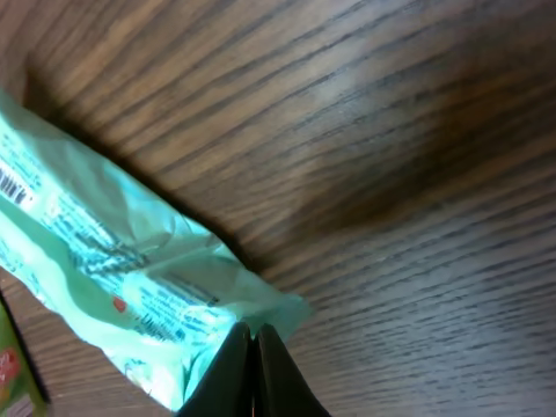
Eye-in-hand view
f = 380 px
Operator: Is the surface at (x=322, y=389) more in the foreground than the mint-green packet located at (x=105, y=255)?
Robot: Nope
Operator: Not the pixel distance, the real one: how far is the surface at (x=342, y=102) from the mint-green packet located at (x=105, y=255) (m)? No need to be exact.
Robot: 0.08 metres
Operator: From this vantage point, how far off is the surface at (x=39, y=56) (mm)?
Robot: 122 millimetres
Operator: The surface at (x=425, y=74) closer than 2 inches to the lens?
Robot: Nope
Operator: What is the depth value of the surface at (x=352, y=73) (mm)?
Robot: 95 millimetres
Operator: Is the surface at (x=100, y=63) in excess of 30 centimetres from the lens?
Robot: Nope
